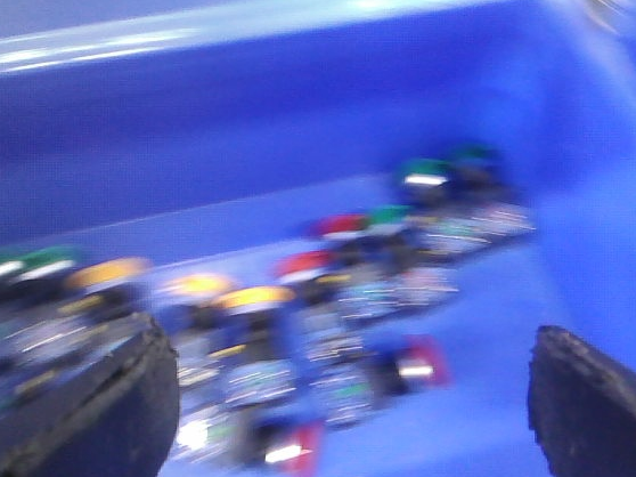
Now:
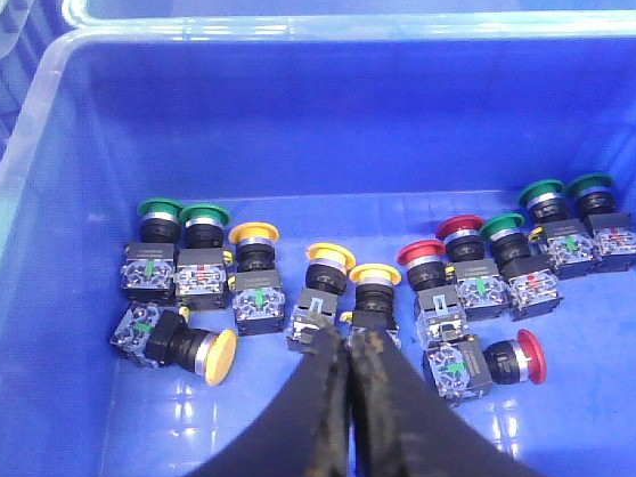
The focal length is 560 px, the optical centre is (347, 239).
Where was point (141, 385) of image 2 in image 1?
hidden
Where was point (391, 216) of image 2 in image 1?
[269, 219]
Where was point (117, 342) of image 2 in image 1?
out of view
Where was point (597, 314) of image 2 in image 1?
[495, 296]
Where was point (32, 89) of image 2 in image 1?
out of view
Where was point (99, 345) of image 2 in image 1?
out of view
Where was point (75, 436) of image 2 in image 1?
out of view
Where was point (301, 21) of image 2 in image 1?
[101, 29]
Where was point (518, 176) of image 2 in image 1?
[400, 157]
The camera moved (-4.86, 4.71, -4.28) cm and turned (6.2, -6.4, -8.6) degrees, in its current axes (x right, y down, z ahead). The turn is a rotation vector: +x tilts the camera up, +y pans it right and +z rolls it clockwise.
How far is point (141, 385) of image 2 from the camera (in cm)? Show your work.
Same point in image 1: hidden, so can't triangulate
Depth ≈ 38.2 cm
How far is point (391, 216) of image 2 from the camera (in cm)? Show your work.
Same point in image 1: (269, 219)
Lens distortion: small
Without the rotation = (269, 219) rotated by (-6.2, 6.4, 8.6) degrees = (331, 273)
Shift in x = 331 − 391 = -60 px
Pixels from centre = 331 − 347 = -16 px
Depth = (focal length × move right − pixels from centre × move ahead) ÷ shift = (560 × (-4.86) − (-16) × (-4.28)) ÷ (-60) = (-2721.6 − 68.48) ÷ (-60) = -2790.08 ÷ (-60) = 46.5 cm
